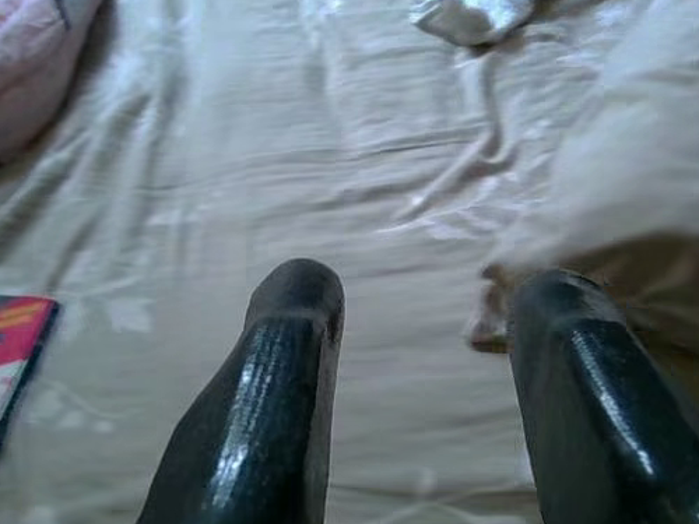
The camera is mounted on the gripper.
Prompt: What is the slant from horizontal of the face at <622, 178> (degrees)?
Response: 31 deg.

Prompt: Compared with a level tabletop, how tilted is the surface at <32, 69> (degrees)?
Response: 64 deg.

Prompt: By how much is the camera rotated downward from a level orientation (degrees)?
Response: 53 deg.

